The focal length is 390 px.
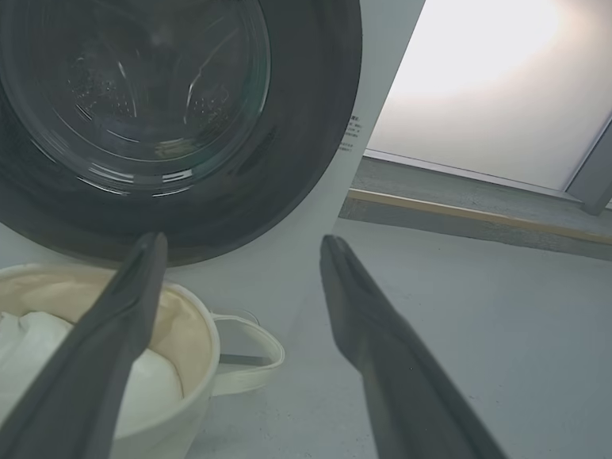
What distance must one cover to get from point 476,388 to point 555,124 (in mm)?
1391

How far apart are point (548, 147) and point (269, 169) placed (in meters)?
1.788

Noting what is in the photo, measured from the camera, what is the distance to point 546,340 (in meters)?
1.123

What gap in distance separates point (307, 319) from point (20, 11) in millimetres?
740

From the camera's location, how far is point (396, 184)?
148.5 cm

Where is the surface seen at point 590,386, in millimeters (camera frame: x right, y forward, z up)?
(662, 1010, -367)

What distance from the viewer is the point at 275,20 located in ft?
1.281

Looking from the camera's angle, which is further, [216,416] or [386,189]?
[386,189]

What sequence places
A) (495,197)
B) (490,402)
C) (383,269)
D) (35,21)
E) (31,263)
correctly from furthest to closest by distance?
(495,197), (383,269), (490,402), (31,263), (35,21)

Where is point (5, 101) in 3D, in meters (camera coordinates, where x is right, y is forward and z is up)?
(-0.336, 0.386, 0.142)

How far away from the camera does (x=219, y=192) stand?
1.584ft

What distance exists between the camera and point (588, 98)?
5.685 ft

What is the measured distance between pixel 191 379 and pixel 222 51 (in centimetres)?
40.5

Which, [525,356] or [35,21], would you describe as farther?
[525,356]

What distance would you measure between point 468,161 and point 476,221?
0.396 m

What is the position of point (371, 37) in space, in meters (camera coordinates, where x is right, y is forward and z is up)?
(0.073, 0.439, 0.216)

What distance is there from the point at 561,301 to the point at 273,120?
127.0 centimetres

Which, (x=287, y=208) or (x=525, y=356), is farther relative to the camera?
(x=525, y=356)

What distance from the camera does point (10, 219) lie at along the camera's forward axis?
1.386ft

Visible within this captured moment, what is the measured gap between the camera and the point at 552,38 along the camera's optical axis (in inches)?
60.89

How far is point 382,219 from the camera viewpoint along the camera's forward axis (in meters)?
1.443

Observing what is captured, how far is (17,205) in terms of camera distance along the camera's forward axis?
41.6 cm

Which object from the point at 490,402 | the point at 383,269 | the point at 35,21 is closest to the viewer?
the point at 35,21
